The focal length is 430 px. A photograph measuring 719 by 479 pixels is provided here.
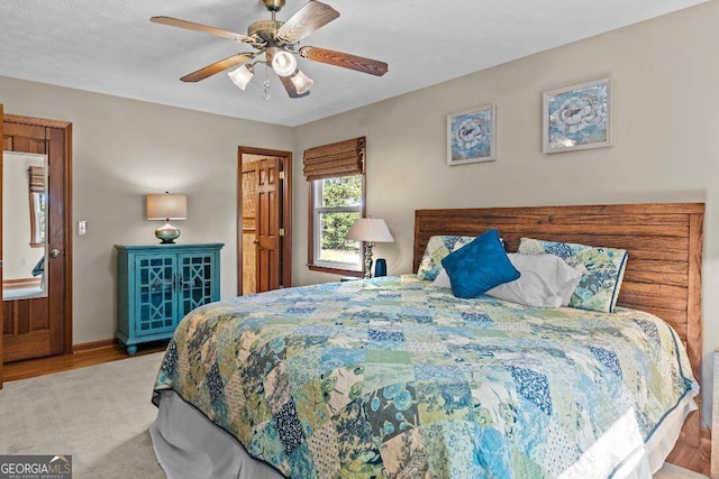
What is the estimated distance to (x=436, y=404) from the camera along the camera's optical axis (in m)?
1.23

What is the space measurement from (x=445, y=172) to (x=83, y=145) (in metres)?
3.34

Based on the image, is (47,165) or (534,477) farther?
(47,165)

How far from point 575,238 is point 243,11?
250 cm

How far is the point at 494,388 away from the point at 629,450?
31.8 inches

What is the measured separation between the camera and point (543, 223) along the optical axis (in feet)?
9.94

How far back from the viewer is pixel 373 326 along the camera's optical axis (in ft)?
6.42

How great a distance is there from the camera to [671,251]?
2447mm

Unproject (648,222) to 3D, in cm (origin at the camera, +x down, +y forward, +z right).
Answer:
(-10, 253, 168)

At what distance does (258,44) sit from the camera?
8.01 feet

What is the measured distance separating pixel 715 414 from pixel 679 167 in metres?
1.32

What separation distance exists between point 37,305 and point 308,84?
128 inches

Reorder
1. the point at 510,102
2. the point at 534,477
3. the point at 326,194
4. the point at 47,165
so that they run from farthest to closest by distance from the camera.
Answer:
the point at 326,194 > the point at 47,165 > the point at 510,102 > the point at 534,477

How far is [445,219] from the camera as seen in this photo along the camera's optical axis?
371cm

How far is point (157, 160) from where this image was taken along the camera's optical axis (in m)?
4.50

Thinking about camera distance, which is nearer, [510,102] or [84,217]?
[510,102]

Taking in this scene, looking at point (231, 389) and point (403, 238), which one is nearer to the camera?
point (231, 389)

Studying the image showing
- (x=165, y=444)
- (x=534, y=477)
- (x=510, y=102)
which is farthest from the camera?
(x=510, y=102)

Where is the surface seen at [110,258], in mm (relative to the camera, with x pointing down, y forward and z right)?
(186, 4242, -2429)

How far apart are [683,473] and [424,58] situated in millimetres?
2987

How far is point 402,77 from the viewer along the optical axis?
145 inches

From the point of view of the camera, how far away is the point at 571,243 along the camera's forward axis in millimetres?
2807

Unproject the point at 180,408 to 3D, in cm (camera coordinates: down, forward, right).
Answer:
(91, 232, -96)
